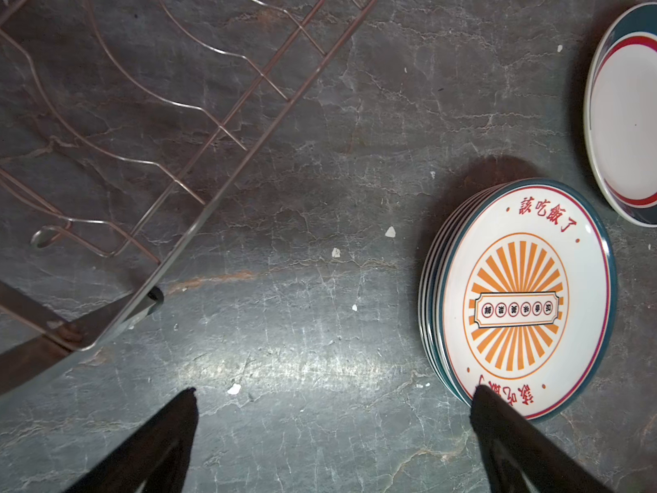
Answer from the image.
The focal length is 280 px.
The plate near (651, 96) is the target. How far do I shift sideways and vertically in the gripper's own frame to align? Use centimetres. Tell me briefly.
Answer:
Go 33.3 cm right and 8.8 cm up.
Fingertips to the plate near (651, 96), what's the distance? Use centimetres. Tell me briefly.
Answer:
43.0 cm away.
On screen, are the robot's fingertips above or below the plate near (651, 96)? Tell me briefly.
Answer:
The robot's fingertips appear below the plate near (651, 96) in the image.
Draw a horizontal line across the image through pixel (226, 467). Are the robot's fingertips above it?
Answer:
Yes.
